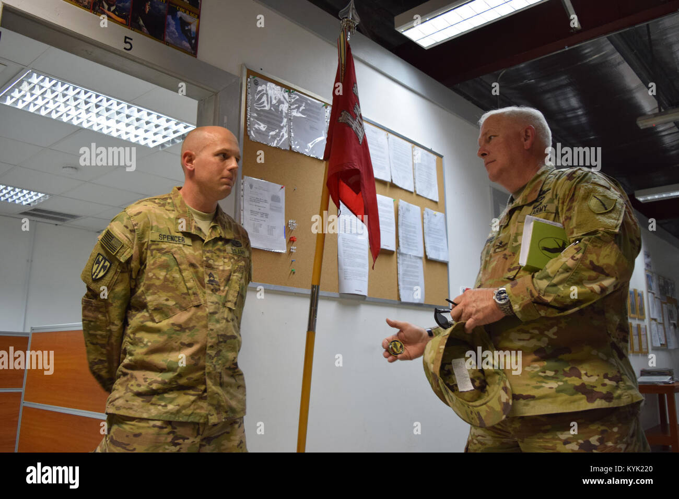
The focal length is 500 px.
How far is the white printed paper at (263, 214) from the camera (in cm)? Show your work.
Opposite edges: (262, 180), (264, 250)
Physical size ~ 33.6 cm
Size in the image = sqrt((264 - 262)**2 + (250 - 180)**2) = 70 px
Distance = focal length * physical size / size in the image = 500 * 33.6 / 70 = 240.0 cm
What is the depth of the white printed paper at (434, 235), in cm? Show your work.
Opposite edges: (433, 210), (437, 261)
Physical size ~ 36.8 cm
Size in the image = sqrt((437 - 433)**2 + (261 - 210)**2) = 51 px
Distance = focal length * physical size / size in the image = 500 * 36.8 / 51 = 360.8 cm
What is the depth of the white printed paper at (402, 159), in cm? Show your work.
Opposite edges: (399, 138), (402, 189)
Physical size ~ 34.2 cm
Size in the image = sqrt((402 - 399)**2 + (189 - 138)**2) = 51 px
Distance = focal length * physical size / size in the image = 500 * 34.2 / 51 = 335.3 cm
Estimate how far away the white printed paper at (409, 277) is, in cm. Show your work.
Opposite edges: (409, 254), (411, 302)
Physical size ~ 31.4 cm
Size in the image = sqrt((411 - 409)**2 + (302 - 254)**2) = 48 px
Distance = focal length * physical size / size in the image = 500 * 31.4 / 48 = 327.1 cm
